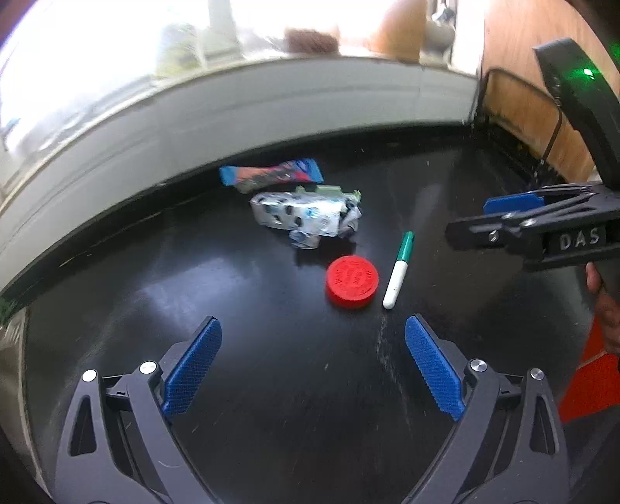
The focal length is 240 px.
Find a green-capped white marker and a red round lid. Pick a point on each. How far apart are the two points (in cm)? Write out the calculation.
Green-capped white marker: at (398, 270), depth ≈ 22.8 cm
Red round lid: at (352, 281), depth ≈ 21.8 cm
Gap in the image plane ≈ 5.1 cm
Depth gap = 22.8 − 21.8 = 1.0 cm
Distance = √(gap in the image plane² + depth gap²) = √(5.1² + 1.0²) = 5.2 cm
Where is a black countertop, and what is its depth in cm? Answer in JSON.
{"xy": [240, 388], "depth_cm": 17.4}
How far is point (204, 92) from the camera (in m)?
0.24
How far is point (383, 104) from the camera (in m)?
0.35
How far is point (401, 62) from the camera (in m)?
0.29
